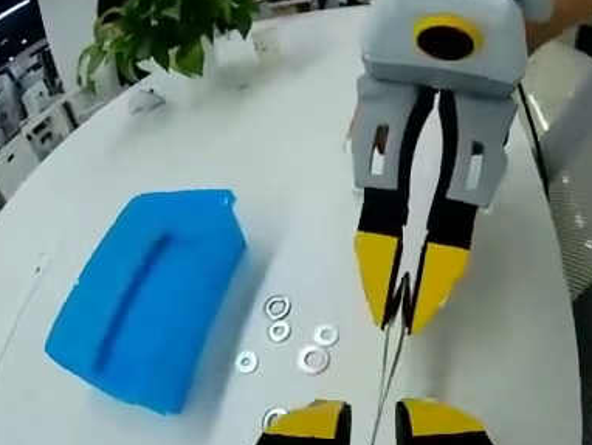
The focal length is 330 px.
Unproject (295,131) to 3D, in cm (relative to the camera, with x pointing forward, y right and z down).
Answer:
(41.4, -0.4, -11.8)

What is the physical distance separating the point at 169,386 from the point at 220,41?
139.1 cm

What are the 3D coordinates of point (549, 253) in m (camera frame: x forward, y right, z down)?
(0.196, 0.193, 0.020)

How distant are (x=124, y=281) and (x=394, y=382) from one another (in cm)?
24.4

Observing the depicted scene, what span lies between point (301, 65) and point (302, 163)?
39.3cm

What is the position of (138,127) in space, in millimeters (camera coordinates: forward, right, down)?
(620, -342, -202)

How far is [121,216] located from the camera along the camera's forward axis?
0.899 ft

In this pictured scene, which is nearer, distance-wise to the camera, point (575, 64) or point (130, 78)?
point (130, 78)

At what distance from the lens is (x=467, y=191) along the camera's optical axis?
0.447 feet

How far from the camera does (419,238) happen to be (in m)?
0.240

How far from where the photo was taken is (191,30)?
49.9cm

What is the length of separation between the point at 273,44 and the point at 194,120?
30.9cm

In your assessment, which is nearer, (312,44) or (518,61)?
(518,61)

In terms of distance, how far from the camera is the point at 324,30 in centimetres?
94.1

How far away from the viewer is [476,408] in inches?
5.50

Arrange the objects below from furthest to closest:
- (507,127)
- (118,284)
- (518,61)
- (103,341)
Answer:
1. (118,284)
2. (103,341)
3. (507,127)
4. (518,61)

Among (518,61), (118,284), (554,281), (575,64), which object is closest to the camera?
(518,61)

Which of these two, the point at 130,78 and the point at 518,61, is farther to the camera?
the point at 130,78

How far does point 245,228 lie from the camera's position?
0.297m

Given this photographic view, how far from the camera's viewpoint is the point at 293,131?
1.362 ft

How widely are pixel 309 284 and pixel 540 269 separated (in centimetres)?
17.5

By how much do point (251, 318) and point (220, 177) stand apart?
0.198 m

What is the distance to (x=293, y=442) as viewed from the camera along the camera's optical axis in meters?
0.076
